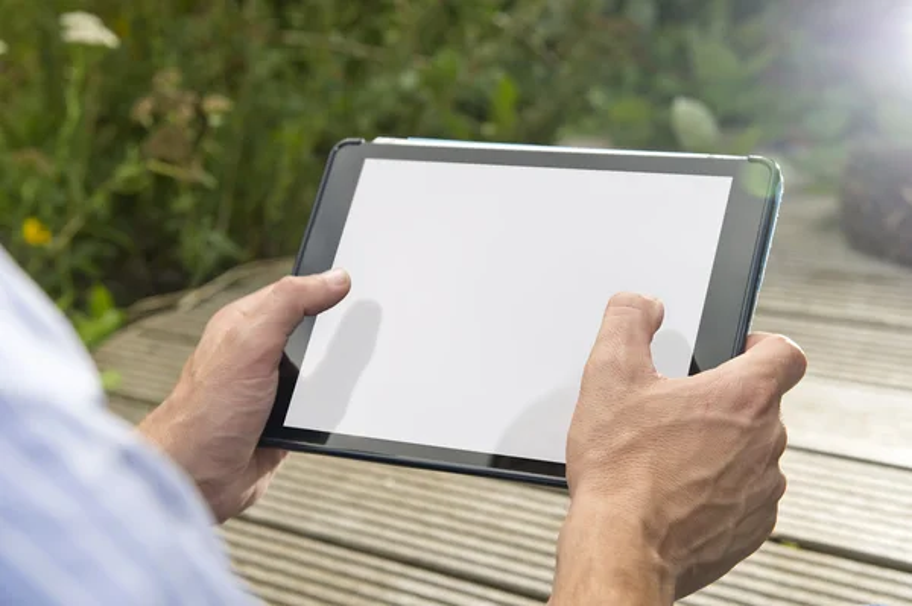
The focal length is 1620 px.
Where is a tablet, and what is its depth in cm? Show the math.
Position in the image: (508, 290)
Edges: (280, 372), (777, 199)
Apparent span = √((777 - 280)² + (372 - 199)²) = 526 px
Actual span ≈ 26.0 cm
Distance from the camera = focal length × actual span / apparent span = 1620 × 26.0 / 526 = 80.1 cm
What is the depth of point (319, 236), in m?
0.85
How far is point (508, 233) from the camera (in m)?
0.82
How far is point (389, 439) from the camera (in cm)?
78.3
